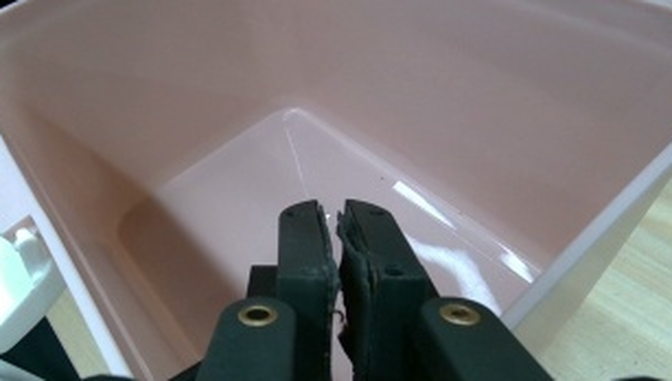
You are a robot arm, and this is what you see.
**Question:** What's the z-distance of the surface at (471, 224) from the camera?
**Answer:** 24.3 cm

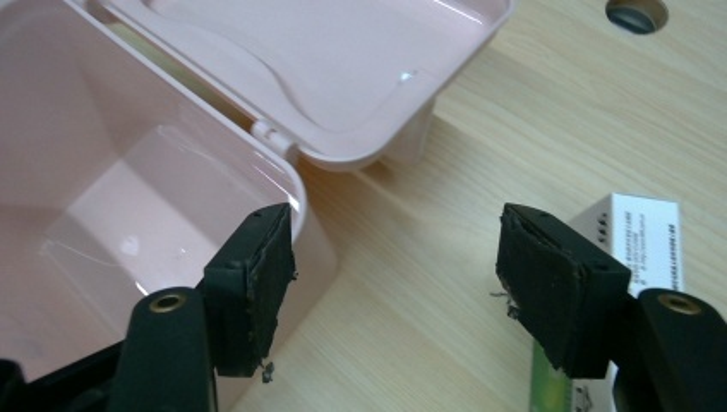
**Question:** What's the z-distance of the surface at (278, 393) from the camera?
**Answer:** 24.2 cm

